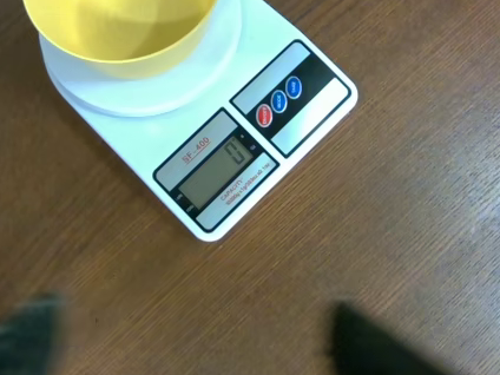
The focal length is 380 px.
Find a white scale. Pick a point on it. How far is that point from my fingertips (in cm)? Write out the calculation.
Where the fingertips would meet: pixel (194, 316), depth ≈ 9.5 cm
White scale: pixel (212, 126), depth ≈ 26.2 cm
Ahead = object depth − fingertip depth = 26.2 − 9.5 = 16.7 cm
Right of the fingertips ≈ 1.1 cm
Down from the fingertips ≈ -7.1 cm
Distance = √(ahead² + right² + down²) = √(16.7² + 1.1² + (-7.1)²) = 18.2 cm
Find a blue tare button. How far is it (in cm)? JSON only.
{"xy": [294, 85], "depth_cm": 26.5}
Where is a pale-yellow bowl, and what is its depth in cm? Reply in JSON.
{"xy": [123, 15], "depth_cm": 26.1}
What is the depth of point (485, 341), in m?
0.243
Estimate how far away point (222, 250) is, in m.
0.266
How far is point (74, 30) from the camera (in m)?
0.256
